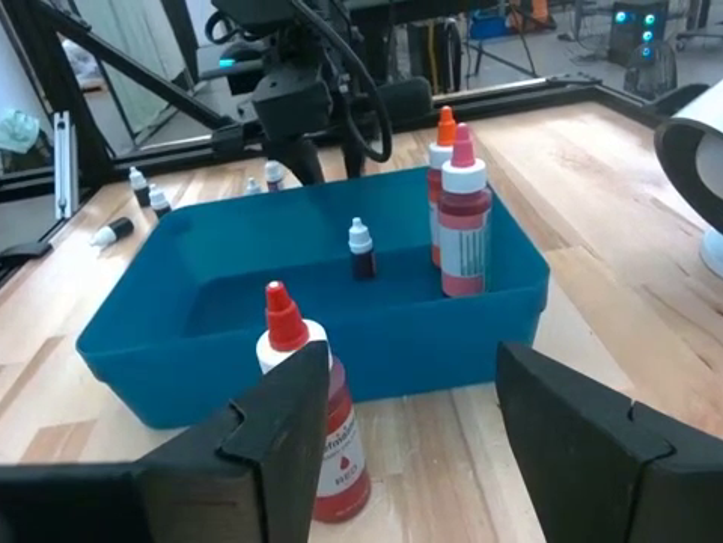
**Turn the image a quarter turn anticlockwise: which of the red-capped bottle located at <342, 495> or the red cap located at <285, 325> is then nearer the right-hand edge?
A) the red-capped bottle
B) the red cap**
A) the red-capped bottle

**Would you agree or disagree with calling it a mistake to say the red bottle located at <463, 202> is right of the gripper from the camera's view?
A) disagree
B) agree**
A) disagree

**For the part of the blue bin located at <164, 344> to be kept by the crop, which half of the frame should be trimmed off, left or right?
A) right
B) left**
A) right

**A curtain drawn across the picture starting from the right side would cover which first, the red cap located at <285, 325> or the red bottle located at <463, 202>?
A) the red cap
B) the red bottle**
B) the red bottle

